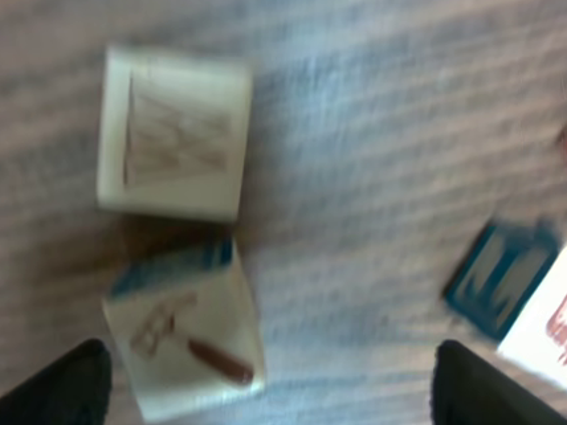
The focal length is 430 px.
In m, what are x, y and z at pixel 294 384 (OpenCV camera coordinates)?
(0.003, 0.053, 0.132)

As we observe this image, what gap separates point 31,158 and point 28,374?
0.06 metres

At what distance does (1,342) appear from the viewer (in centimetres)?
11.9

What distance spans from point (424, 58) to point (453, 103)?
1.5 cm

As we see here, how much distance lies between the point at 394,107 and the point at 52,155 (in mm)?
94

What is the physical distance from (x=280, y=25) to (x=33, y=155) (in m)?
0.07

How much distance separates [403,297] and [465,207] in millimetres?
32

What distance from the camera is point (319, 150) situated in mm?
120

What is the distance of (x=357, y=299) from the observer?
0.13 metres

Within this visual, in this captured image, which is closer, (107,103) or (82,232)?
(107,103)

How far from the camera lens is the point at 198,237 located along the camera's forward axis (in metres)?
0.12

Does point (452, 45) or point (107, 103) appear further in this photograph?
point (452, 45)

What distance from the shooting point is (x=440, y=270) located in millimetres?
130

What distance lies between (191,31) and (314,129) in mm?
41

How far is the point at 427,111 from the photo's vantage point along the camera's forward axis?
122 mm

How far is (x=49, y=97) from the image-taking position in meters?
0.11

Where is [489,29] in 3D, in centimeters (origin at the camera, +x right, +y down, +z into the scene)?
(5.6, -5.0, 12.0)

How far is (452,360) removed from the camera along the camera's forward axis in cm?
8.8

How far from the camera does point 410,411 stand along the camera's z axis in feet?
0.45

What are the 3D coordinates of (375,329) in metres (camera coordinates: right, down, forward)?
(0.028, 0.035, 0.131)

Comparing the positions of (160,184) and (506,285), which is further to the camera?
(506,285)
